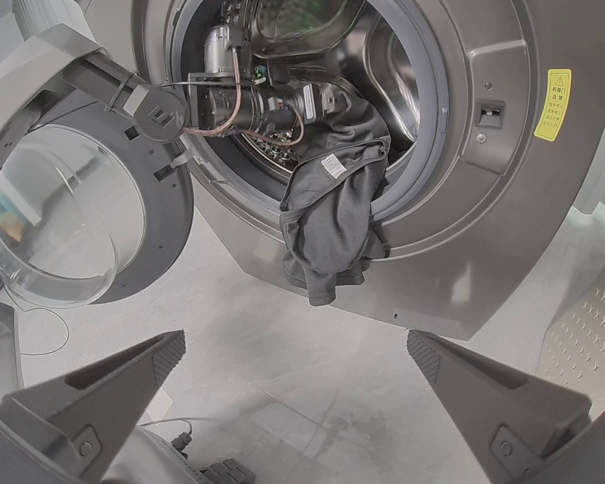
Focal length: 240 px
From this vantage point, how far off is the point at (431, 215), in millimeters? Somewhere near 240 mm.
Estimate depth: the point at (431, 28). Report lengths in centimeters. 11.0 cm, roughly.
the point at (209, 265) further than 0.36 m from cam yes
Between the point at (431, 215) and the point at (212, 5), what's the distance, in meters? Roughly 0.322 m in a straight line.
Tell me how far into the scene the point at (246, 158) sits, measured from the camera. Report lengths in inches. The point at (246, 158) sits about 14.4 in away.
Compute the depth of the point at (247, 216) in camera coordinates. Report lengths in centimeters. About 42.0 cm from the camera.
